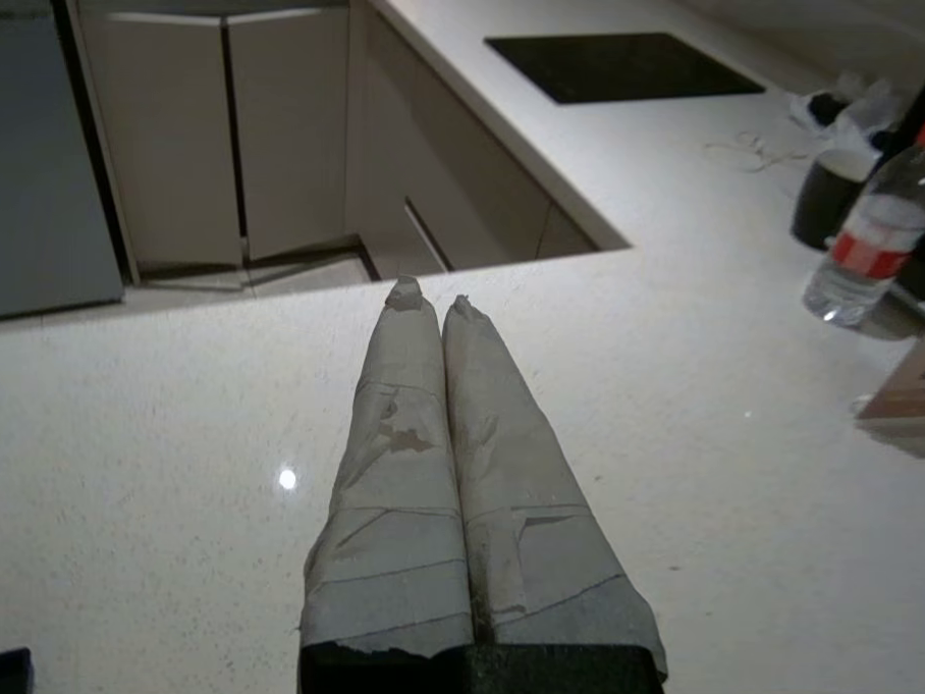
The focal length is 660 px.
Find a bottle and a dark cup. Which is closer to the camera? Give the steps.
Bottle: pixel (898, 205), depth ≈ 59.7 cm
Dark cup: pixel (839, 169), depth ≈ 76.4 cm
Comparison: 59.7 < 76.4
Answer: bottle
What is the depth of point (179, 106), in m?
1.538
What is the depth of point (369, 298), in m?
0.652
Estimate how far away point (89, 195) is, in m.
1.571
